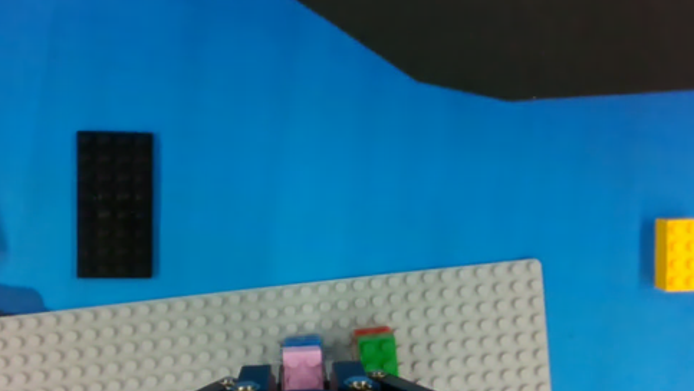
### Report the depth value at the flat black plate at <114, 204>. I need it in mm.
282 millimeters

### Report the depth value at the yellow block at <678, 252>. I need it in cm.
30.1 centimeters

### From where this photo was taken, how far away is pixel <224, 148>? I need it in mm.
288 millimeters

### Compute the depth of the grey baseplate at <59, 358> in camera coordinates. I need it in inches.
11.1 inches

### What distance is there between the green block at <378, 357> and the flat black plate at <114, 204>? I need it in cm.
13.5 centimeters

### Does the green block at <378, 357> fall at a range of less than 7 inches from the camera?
No

